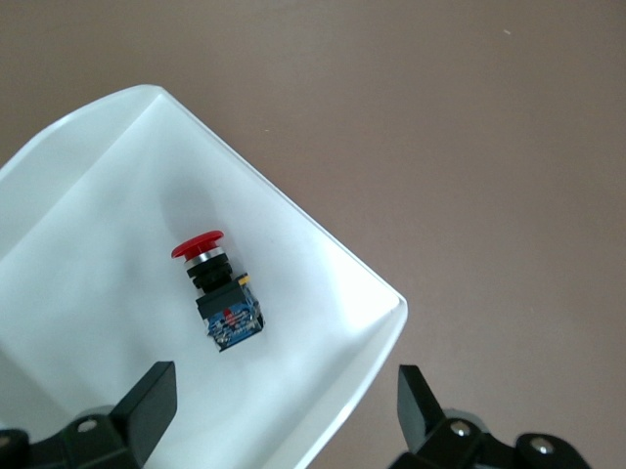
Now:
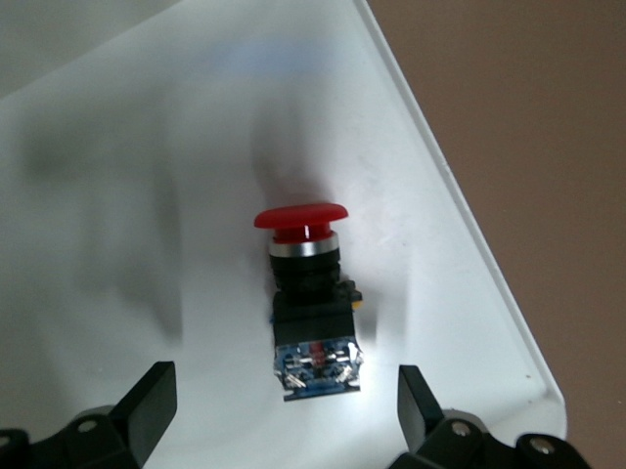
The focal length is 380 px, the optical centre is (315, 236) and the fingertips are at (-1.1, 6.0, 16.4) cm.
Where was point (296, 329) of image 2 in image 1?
[212, 305]
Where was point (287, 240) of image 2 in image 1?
[190, 258]
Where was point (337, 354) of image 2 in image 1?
[240, 312]
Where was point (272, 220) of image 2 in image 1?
[180, 250]
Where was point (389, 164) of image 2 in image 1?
[245, 198]
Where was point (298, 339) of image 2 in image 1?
[215, 311]
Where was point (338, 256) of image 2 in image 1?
[226, 257]
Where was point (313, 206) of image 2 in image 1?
[201, 235]
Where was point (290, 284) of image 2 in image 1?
[200, 281]
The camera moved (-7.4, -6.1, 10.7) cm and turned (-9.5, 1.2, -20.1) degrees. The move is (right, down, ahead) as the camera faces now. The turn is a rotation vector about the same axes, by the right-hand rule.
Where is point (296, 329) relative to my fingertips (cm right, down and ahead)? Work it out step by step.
Match in image 1: (212, 305)
Lens distortion: small
Without the rotation = (212, 305) rotated by (9.5, -1.2, 20.1) degrees = (198, 202)
Disparity in y = 202 - 329 = -127 px
Pixels from centre = 202 - 236 = -34 px
Depth = (focal length · move down - pixels from centre · move ahead) / disparity = (380 · (-6.1) - (-34) · 10.7) / (-127) = (-2318 - (-363.8)) / (-127) = -1954.2 / (-127) = 15.4 cm
Right of the camera = (x - centre x) · depth / focal length = (296 - 315) · 15.4 / 380 = -0.8 cm
Down from the camera = (y - centre y) · depth / focal length = (329 - 236) · 15.4 / 380 = 3.8 cm
Offset = (right, down, depth) - fingertips = (-0.8, 3.8, 15.4) - (-1.1, 6.0, 16.4) = (0.3, -2.2, -1.0) cm
Is that point where the fingertips would close? no
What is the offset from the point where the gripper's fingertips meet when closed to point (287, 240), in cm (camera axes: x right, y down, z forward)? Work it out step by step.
Match in image 1: (190, 258)
Lens distortion: small
Without the rotation = (190, 258) rotated by (9.5, -1.2, 20.1) degrees = (191, 149)
Disparity in x = 191 - 287 = -96 px
Pixels from centre = 191 - 315 = -124 px
Depth = (focal length · move right - pixels from centre · move ahead) / disparity = (380 · (-7.4) - (-124) · 10.7) / (-96) = (-2812 - (-1326.8)) / (-96) = -1485.2 / (-96) = 15.5 cm
Right of the camera = (x - centre x) · depth / focal length = (287 - 315) · 15.5 / 380 = -1.1 cm
Down from the camera = (y - centre y) · depth / focal length = (240 - 236) · 15.5 / 380 = 0.2 cm
Offset = (right, down, depth) - fingertips = (-1.1, 0.2, 15.5) - (-1.1, 6.0, 16.4) = (0.0, -5.8, -0.9) cm
Is that point where the fingertips would close? no
